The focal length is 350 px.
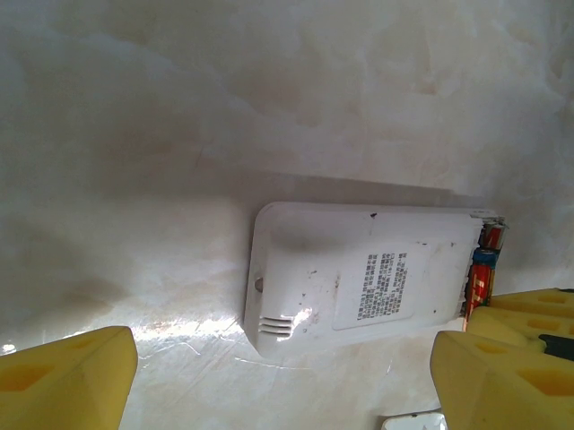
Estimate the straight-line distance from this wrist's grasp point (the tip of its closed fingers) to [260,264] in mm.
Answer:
29

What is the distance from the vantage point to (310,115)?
122mm

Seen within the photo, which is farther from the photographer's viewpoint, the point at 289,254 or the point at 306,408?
the point at 306,408

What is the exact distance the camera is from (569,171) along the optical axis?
0.651 feet

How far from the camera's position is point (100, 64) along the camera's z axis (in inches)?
3.63

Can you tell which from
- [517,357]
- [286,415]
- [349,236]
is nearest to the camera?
[517,357]

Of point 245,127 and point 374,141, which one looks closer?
point 245,127

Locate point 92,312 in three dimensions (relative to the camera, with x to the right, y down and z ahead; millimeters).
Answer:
(-57, 29, 106)

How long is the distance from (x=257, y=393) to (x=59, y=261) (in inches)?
3.51

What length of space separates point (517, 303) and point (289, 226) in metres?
0.119

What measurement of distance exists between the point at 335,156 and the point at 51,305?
0.103m

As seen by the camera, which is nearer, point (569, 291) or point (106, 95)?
point (106, 95)

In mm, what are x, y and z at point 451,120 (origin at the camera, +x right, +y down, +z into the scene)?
(73, -42, 150)

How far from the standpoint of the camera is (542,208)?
195 mm

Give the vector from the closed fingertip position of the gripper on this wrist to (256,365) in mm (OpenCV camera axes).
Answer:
(-10, 23, 43)

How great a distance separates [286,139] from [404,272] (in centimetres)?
6.7

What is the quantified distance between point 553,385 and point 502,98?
13.5 centimetres

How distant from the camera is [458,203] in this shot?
165mm

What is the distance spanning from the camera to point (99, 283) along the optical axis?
0.345 ft

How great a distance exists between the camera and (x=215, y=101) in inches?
4.22

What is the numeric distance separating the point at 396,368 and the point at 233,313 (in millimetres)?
97

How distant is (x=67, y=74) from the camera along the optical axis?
0.090 meters

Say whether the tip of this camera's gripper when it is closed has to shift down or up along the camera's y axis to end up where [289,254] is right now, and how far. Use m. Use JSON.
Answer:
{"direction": "up", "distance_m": 0.023}

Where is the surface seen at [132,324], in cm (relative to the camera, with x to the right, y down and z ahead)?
(-4.8, 3.4, 11.2)

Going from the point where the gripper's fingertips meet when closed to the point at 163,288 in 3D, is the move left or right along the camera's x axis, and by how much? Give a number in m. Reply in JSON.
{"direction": "left", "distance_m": 0.039}

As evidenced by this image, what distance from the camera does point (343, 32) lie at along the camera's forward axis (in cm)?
12.0

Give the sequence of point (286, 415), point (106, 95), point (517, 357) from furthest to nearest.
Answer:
point (286, 415) > point (106, 95) > point (517, 357)
